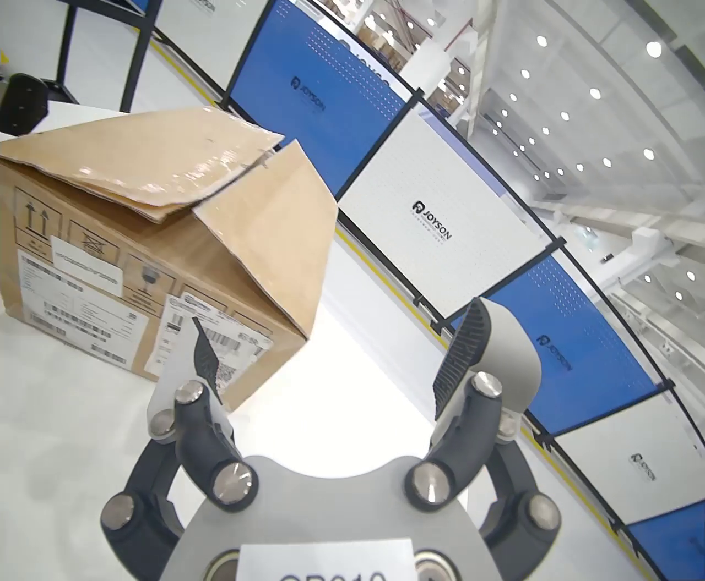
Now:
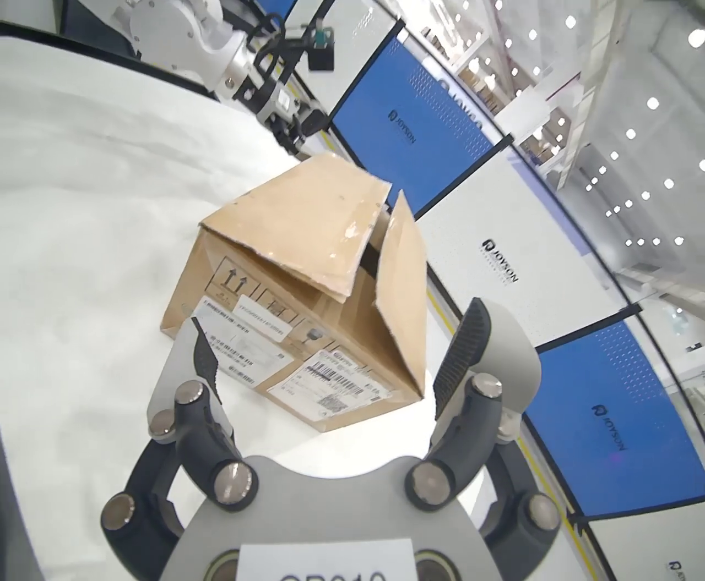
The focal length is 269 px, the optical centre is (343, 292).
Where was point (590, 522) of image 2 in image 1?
[556, 438]
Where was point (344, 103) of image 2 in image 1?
[240, 74]
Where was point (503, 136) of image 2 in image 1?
[413, 92]
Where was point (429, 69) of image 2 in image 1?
[327, 29]
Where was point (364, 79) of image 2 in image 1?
[254, 46]
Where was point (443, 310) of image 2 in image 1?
[390, 280]
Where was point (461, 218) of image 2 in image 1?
[389, 184]
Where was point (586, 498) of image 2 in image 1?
[546, 414]
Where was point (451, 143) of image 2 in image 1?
[363, 107]
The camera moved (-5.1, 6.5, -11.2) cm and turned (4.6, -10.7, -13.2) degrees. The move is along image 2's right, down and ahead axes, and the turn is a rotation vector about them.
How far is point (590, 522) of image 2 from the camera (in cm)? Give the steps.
Match in image 1: (556, 438)
Lens distortion: too large to triangulate
Depth: about 197.2 cm
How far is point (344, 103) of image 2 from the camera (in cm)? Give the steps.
Match in image 1: (240, 74)
Lens distortion: too large to triangulate
Depth: about 273.2 cm
